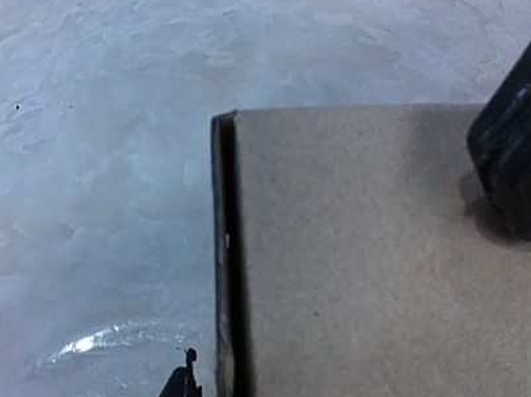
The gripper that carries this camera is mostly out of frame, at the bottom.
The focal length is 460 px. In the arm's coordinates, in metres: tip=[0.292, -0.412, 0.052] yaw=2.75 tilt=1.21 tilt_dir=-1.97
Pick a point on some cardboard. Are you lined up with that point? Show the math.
Cardboard: pixel (392, 336)
Where the gripper would land if lowered straight down: (240, 383)
Error right in the image ≈ 0.017 m
Error up in the image ≈ -0.010 m, after correcting for the viewing angle (in raw pixels, the point is above the landing spot)
Image right, in the arm's axes = (cos(yaw), sin(yaw)) = (cos(2.75), sin(2.75)) = (-0.924, 0.382)
Image up, in the arm's axes = (-sin(yaw), cos(yaw)) = (-0.382, -0.924)
Move = error right × image right + error up × image up = 0.017 × (-0.924, 0.382) + (-0.010) × (-0.382, -0.924) = (-0.012, 0.016) m
Goal = tip + move = (0.292, -0.412) + (-0.012, 0.016) = (0.280, -0.396) m
Length of the move = √((-0.012)² + 0.016²) = 0.02000 m
Lined up (within 0.02 m)? 0.02000 ≥ 0.02, so no
